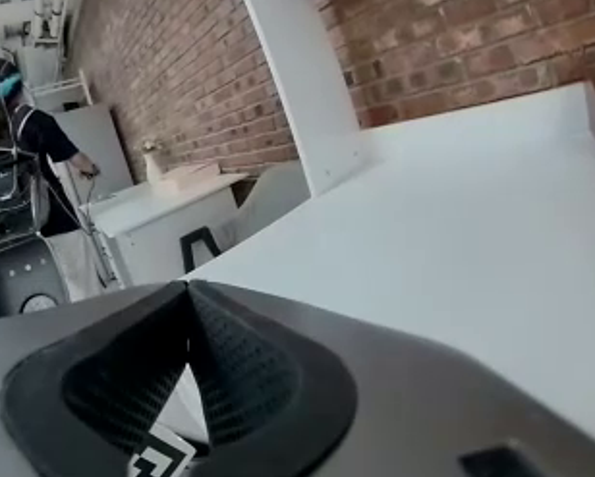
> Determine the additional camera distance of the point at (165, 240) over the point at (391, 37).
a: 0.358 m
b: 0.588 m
a
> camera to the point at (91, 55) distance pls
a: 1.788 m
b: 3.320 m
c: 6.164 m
a
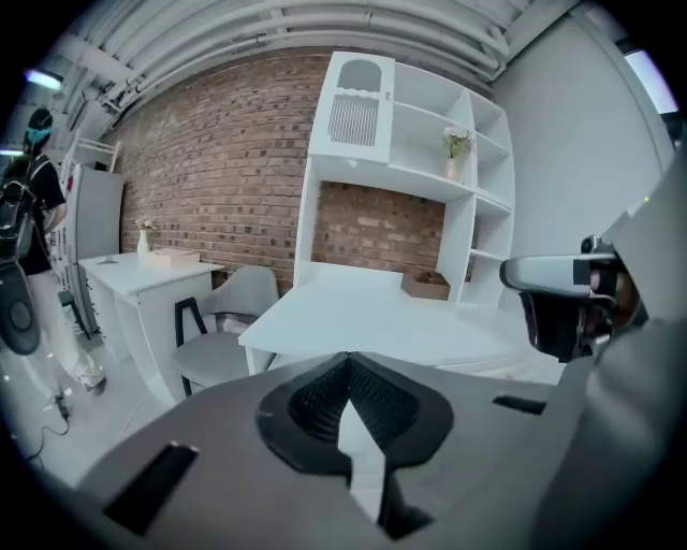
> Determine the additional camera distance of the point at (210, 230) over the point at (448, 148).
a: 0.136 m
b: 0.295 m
b
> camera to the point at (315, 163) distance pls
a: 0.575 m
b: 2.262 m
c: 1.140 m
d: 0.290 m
a
